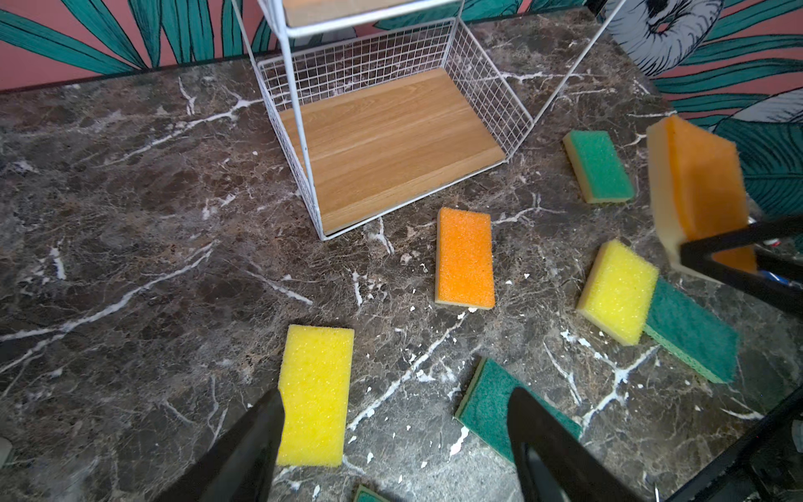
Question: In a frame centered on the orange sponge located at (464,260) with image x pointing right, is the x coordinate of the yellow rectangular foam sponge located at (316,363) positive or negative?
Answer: Negative

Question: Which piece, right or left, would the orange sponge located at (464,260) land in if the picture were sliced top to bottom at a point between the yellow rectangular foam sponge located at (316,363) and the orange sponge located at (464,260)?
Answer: Right

